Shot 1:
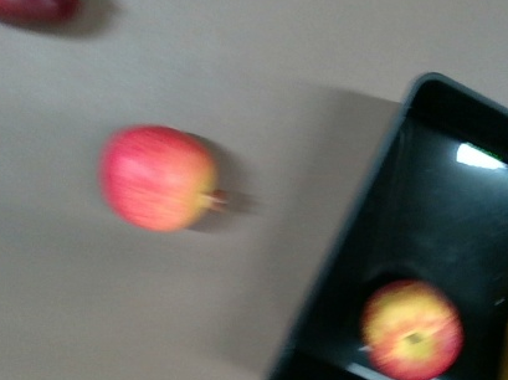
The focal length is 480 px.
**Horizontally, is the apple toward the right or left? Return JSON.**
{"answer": "right"}

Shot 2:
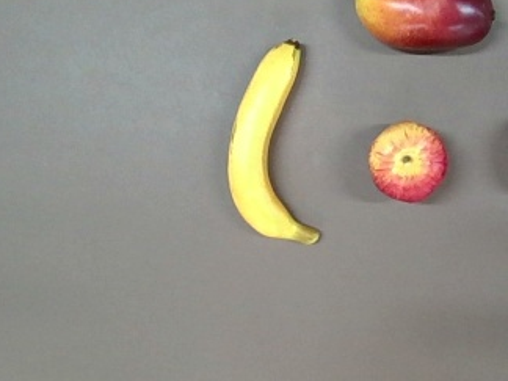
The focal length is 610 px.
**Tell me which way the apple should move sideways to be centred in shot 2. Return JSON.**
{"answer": "left"}

